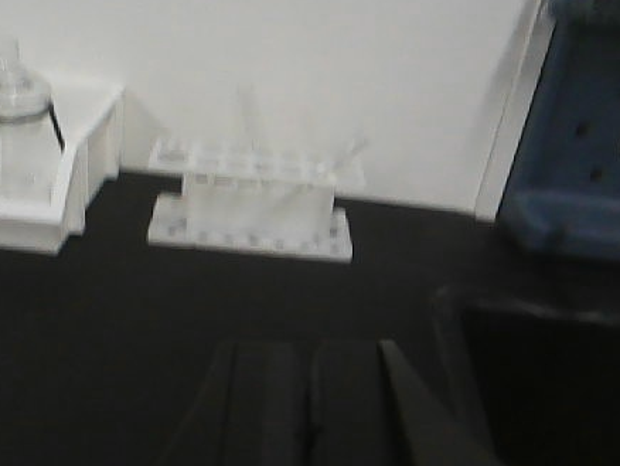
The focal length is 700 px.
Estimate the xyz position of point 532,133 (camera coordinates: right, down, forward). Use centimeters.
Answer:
(25.8, -11.6, 81.3)

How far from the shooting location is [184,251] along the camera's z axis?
73.0cm

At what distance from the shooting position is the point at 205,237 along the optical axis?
29.34 inches

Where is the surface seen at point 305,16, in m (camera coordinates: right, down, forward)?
(-0.006, -0.243, 0.778)

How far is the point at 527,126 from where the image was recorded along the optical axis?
82.0 centimetres

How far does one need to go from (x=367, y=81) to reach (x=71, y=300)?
16.20 inches

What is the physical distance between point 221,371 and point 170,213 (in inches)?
26.79

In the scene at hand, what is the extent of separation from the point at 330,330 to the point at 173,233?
0.21 meters

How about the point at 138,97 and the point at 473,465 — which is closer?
the point at 473,465

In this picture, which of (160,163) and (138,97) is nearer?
(160,163)

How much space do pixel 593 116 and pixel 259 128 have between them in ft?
1.27

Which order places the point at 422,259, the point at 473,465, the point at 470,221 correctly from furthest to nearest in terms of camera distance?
the point at 470,221 > the point at 422,259 > the point at 473,465

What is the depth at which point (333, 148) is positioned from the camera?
0.86 metres

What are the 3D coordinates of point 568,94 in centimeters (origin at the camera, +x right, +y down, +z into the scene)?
(28.9, -15.6, 78.6)

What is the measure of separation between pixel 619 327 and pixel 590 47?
0.981ft

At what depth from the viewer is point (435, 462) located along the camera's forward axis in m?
0.09

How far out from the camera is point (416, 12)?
77.5 cm

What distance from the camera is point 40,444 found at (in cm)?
49.9

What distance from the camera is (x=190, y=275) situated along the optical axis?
0.69 m

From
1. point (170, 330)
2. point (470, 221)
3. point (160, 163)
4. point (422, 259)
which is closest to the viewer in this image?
point (170, 330)

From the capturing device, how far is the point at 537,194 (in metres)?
0.84

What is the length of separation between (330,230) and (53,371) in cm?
33.5

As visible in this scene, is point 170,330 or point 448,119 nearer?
point 170,330
